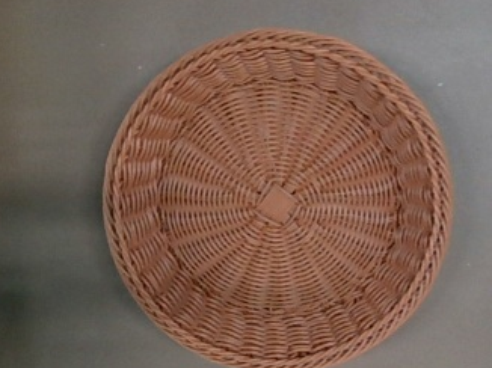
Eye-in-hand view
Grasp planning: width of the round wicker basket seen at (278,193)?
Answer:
29.3 centimetres
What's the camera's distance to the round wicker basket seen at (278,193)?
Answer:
53.1 centimetres
